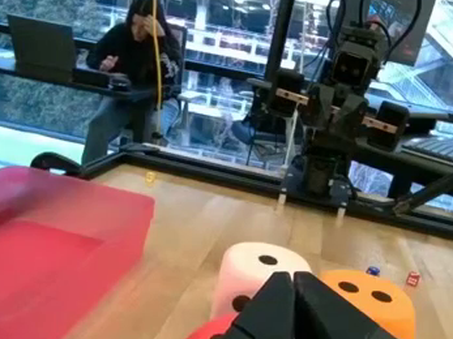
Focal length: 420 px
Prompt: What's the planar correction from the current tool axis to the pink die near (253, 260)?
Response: left: 0.006 meters, down: 0.101 meters

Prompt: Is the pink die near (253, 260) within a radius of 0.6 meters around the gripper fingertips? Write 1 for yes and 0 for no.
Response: 1

